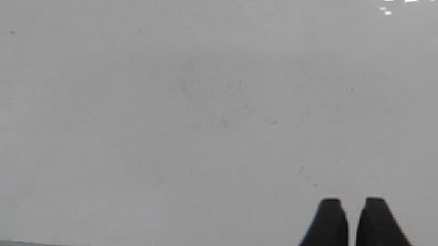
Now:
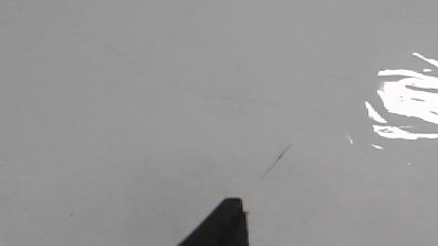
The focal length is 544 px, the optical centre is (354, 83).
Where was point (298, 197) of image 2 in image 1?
out of view
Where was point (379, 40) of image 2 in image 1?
out of view
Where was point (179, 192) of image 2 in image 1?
out of view
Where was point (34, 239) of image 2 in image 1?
out of view
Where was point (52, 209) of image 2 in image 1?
out of view
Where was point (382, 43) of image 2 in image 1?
out of view
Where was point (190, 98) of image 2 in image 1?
out of view
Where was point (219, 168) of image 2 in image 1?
out of view
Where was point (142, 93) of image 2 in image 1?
out of view
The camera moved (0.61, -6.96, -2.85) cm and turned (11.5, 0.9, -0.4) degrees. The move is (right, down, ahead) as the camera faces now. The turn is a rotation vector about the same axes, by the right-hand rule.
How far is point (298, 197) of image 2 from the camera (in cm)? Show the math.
Match in image 1: out of view, so can't triangulate
Depth by eye ≈ 22.2 cm
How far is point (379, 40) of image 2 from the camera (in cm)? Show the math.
Match in image 1: out of view, so can't triangulate
Depth by eye ≈ 24.9 cm
